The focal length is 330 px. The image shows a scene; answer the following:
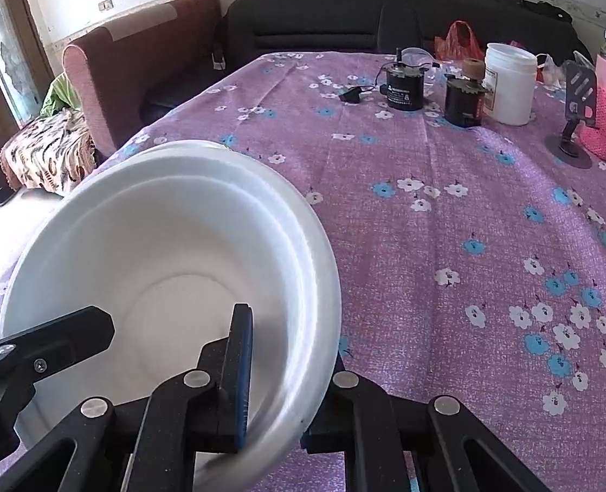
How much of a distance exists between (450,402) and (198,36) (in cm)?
189.5

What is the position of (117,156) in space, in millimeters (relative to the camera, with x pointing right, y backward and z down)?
(-268, -418, -130)

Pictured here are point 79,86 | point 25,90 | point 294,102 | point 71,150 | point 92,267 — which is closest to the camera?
point 92,267

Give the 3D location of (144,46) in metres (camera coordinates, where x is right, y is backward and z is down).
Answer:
(-0.691, -1.176, -0.900)

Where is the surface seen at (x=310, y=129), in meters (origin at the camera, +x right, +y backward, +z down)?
(0.012, -0.421, -0.153)

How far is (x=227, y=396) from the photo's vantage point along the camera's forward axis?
74 millimetres

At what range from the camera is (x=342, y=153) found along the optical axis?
37.1 centimetres

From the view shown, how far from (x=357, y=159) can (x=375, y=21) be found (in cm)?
127.1

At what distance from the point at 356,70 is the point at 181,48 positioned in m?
1.258

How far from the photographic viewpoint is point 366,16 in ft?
4.014

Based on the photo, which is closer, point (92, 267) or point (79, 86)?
point (92, 267)

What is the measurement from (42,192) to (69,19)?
1.592m

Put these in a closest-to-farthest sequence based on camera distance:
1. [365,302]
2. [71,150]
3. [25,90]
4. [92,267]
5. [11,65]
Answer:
[92,267] < [365,302] < [71,150] < [11,65] < [25,90]

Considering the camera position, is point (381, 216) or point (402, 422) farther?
point (381, 216)

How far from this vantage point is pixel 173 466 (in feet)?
0.164

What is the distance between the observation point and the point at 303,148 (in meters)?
0.385

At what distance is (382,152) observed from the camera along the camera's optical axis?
36.5cm

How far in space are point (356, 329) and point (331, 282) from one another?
0.146 m

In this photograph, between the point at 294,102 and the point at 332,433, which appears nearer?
the point at 332,433

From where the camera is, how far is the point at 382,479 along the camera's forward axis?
49 millimetres

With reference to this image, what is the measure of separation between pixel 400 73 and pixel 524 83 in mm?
189

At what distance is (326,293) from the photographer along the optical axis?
0.086 m

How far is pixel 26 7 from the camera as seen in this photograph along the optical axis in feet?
5.411
